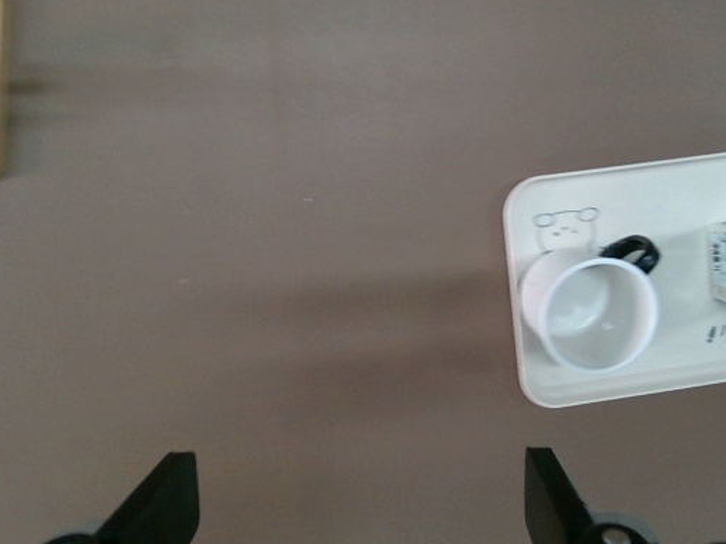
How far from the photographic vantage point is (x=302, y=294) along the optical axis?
1.678ft

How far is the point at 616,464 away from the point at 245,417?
0.366 metres

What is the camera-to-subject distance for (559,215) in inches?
19.58

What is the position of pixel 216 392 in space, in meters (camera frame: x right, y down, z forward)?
(-0.135, 0.112, 0.528)

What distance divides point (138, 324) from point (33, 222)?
0.125 metres

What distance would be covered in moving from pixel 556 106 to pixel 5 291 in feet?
1.700

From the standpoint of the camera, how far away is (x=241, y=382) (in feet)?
1.725

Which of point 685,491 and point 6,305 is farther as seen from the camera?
point 685,491

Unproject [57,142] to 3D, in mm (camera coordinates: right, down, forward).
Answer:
(-262, -112, 489)

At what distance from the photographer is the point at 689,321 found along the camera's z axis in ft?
1.692

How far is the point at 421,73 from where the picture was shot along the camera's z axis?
47.7 centimetres

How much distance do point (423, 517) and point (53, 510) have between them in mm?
351

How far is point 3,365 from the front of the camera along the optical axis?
52.3 cm

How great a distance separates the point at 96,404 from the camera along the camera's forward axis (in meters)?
0.530

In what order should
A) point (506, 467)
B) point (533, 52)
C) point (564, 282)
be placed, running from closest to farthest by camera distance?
point (533, 52) < point (564, 282) < point (506, 467)

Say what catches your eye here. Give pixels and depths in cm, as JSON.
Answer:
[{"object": "tray", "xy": [683, 191], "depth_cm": 49.2}]

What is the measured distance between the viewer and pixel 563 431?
1.757 ft
